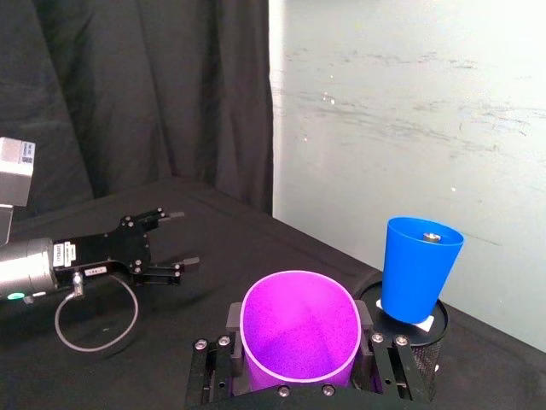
[INFO] the blue cup at (417,269) longest visible dimension: 97 mm
